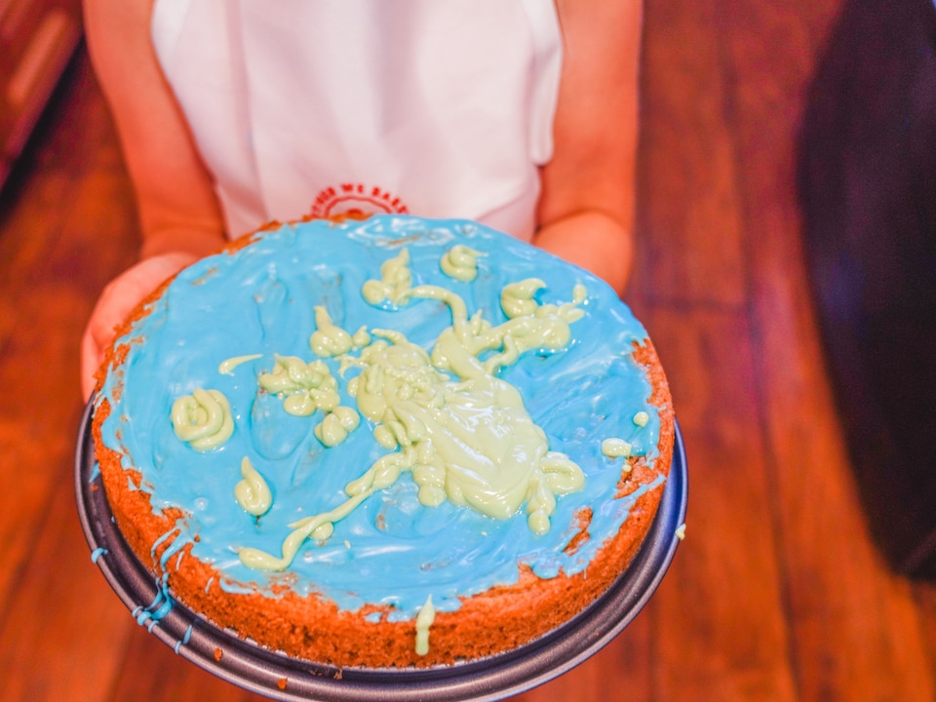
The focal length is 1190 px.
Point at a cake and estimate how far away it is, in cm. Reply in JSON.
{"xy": [382, 441], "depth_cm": 51.7}
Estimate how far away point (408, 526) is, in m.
0.499
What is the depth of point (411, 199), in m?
0.688
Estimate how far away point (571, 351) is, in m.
0.553
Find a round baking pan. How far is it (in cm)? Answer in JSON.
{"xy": [374, 683], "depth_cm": 49.2}
